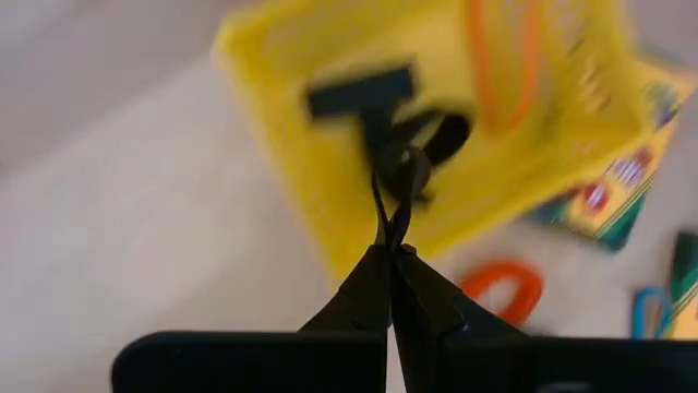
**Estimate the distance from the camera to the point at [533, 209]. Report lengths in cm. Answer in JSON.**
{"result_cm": 19.2}

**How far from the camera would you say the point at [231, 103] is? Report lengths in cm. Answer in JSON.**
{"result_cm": 17.9}

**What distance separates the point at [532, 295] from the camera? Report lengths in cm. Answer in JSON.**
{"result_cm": 20.8}

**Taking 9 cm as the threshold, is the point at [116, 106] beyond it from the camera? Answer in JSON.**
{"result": true}

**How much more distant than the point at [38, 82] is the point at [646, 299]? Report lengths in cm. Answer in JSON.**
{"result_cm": 5.8}

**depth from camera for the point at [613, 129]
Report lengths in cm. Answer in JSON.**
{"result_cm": 16.2}

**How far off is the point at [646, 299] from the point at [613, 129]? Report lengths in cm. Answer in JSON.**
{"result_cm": 13.3}

